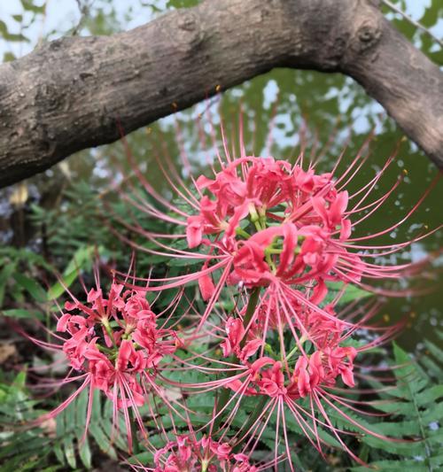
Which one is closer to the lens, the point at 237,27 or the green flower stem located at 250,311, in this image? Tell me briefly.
The nearer one is the green flower stem located at 250,311.
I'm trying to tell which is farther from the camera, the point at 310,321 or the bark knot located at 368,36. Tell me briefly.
The bark knot located at 368,36 sits farther back.
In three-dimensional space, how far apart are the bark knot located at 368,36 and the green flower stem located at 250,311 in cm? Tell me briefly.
About 39.5cm apart.
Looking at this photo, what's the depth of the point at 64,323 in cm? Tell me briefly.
Approximately 51.0cm.
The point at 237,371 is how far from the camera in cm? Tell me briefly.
50.2cm.
